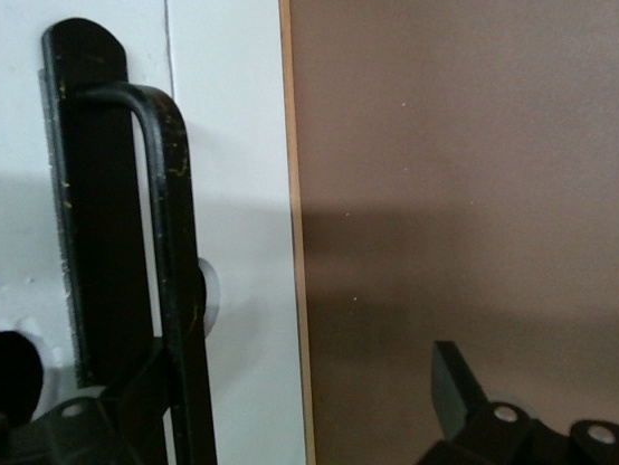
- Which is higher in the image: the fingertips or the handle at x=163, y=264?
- the handle at x=163, y=264
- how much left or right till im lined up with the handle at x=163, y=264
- 4.0 centimeters to the left
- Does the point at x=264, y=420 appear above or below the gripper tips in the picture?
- below
